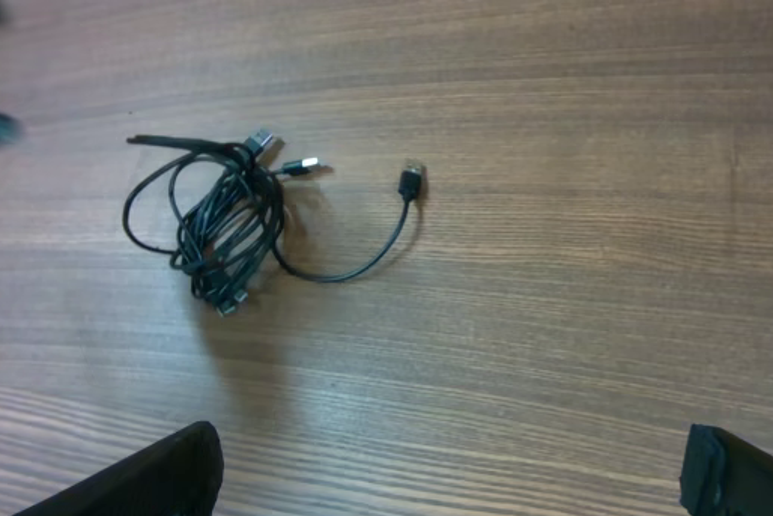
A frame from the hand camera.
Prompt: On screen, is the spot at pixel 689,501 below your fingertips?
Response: Yes.

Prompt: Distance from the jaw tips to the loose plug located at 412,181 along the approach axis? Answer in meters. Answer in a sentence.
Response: The loose plug located at 412,181 lies ahead of the gripper tips, along the gripper axis, by 0.273 m.

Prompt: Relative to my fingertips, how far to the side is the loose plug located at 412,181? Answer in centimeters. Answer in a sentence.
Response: I need to move sideways to line up with the loose plug located at 412,181, and the move is 3.6 cm left.

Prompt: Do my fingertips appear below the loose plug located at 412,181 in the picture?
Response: Yes.

